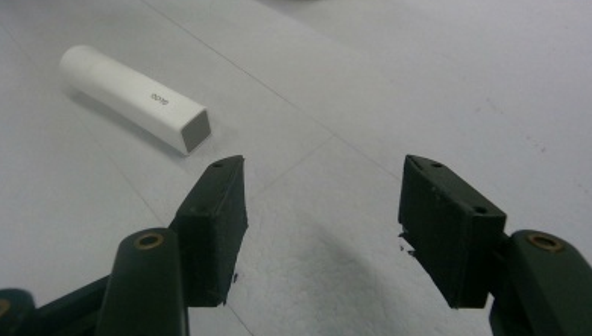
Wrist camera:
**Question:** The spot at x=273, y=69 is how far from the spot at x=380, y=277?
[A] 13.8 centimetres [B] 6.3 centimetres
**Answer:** A

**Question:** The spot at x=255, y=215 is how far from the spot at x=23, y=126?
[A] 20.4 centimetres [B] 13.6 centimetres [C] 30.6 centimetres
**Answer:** B

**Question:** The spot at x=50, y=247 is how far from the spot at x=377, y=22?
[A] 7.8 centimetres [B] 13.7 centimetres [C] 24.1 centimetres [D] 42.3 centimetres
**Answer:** C

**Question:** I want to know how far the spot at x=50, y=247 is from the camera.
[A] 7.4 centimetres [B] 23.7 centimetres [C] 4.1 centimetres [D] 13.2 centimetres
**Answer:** D

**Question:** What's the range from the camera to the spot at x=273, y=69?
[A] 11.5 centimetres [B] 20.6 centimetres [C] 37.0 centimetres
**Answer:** B

